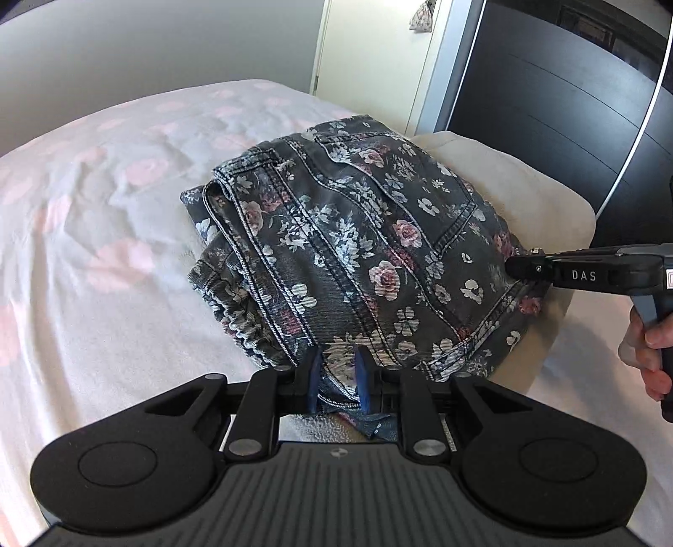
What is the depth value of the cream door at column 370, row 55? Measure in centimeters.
About 135.7 centimeters from the camera.
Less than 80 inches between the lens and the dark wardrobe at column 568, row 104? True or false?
true
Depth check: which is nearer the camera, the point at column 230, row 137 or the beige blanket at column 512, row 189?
That would be the beige blanket at column 512, row 189.
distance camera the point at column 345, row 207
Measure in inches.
I'd estimate 7.3 inches.
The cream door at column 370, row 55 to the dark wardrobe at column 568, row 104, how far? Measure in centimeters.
About 104.4 centimeters, straight-line.
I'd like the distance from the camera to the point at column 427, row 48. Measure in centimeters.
Estimated at 113.4 centimeters.
